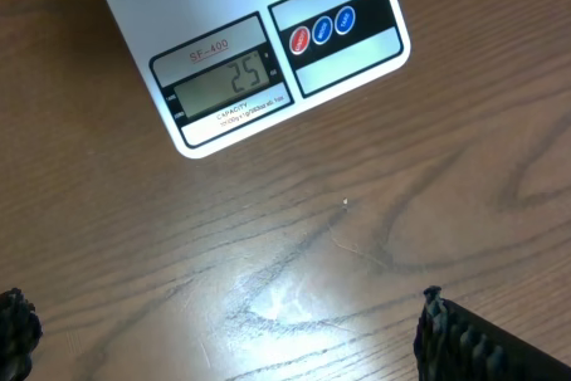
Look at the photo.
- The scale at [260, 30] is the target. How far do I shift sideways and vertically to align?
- 1.7 centimetres to the right; 4.6 centimetres up
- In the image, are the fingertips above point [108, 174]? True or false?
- False
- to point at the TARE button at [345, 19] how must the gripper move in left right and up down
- 6.6 centimetres to the right; 5.1 centimetres up
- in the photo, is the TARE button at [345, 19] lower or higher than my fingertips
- Higher
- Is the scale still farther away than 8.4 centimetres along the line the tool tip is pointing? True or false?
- True
